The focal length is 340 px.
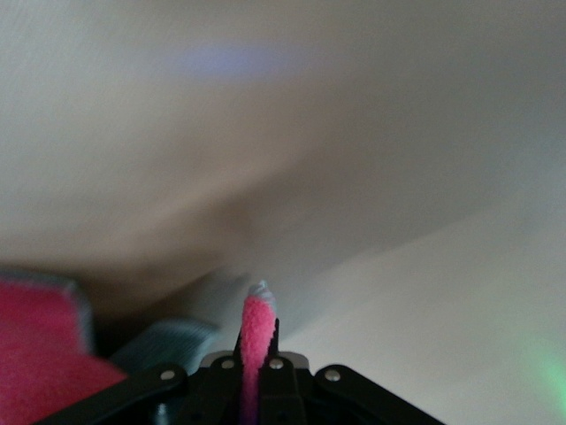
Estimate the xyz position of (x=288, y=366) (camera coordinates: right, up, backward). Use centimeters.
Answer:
(0.1, -5.2, -11.7)

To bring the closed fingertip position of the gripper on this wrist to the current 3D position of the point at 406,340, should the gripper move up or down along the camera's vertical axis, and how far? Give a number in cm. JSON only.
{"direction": "down", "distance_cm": 2.9}

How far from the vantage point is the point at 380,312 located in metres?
0.215

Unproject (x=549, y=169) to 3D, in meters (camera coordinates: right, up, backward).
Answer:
(0.134, 0.023, -0.172)

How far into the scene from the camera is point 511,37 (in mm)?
131

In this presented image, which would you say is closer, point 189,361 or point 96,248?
point 96,248

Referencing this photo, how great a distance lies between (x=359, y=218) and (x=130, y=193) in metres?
0.105

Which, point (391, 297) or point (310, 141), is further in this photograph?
point (391, 297)

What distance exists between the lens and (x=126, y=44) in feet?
0.365

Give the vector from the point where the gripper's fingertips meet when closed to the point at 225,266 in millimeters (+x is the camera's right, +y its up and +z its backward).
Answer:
(-19, 34, -8)

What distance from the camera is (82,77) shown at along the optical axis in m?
0.114

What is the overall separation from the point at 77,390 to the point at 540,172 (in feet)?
0.740

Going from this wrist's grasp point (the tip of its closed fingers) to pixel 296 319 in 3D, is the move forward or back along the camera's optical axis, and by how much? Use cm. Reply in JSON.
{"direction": "forward", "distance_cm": 4.1}

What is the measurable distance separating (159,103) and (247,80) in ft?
0.108

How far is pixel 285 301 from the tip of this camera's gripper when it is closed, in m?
0.034

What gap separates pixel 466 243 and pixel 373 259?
0.181ft

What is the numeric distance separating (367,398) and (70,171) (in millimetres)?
132

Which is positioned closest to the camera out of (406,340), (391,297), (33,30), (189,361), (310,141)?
(33,30)

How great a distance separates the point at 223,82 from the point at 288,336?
0.154 metres

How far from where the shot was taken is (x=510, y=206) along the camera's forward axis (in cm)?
18.2

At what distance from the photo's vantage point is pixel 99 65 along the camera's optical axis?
11.3 centimetres

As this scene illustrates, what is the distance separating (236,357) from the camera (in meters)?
0.123

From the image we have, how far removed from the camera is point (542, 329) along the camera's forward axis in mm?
262

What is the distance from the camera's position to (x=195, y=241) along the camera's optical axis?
16.0 centimetres

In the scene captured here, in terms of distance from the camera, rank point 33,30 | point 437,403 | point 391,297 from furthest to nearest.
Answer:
point 437,403 > point 391,297 > point 33,30

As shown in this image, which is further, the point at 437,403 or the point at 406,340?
the point at 437,403

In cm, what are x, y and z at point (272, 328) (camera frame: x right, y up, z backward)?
(-0.5, -4.6, -13.7)
